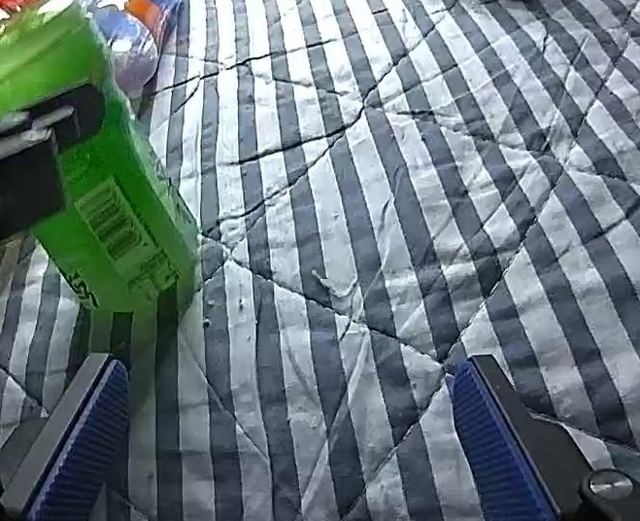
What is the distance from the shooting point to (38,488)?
78 mm

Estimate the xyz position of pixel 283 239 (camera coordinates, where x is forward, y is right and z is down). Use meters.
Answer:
(0.252, -0.015, -0.009)

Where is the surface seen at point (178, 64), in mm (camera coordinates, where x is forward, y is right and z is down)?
(364, -91, -125)

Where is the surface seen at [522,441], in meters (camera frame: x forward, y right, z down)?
(0.092, 0.033, 0.030)

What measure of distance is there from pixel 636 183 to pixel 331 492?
168 millimetres

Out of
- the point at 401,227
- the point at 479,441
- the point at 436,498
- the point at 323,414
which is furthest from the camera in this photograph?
the point at 401,227

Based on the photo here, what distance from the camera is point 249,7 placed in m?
0.391

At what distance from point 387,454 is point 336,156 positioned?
0.143 meters

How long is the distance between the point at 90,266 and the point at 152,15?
0.656 ft

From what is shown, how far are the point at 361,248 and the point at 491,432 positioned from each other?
0.144m

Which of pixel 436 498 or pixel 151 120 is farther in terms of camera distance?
pixel 151 120

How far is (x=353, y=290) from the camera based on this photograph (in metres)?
0.229

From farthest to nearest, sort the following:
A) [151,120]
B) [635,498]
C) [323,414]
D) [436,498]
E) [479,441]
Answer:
1. [151,120]
2. [323,414]
3. [436,498]
4. [479,441]
5. [635,498]

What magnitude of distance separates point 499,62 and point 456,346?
0.160 meters

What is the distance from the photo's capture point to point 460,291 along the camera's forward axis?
0.216 metres

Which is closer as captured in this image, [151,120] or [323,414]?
[323,414]

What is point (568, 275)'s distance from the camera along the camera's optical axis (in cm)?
20.7

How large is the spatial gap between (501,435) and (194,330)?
0.160 m

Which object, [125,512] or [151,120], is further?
[151,120]

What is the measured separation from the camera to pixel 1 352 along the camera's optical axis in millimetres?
250

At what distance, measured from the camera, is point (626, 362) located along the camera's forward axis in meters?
0.181

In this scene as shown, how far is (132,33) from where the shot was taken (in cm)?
32.8

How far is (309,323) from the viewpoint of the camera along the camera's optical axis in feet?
0.734
